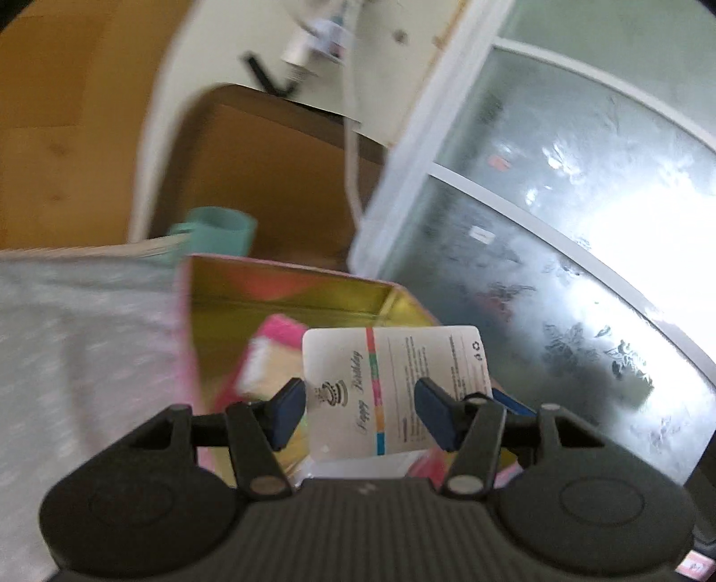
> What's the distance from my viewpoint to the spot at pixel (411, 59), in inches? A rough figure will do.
The camera is 18 inches from the spot at pixel (411, 59).
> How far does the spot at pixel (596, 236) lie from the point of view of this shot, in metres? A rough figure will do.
0.37 metres or so.
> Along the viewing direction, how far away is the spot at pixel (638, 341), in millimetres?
About 341 millimetres.
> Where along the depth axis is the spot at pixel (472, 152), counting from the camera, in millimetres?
490 millimetres or so.
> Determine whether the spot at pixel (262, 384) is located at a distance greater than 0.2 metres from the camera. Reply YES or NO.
YES
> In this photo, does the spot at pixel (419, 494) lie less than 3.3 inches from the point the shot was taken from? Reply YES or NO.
YES
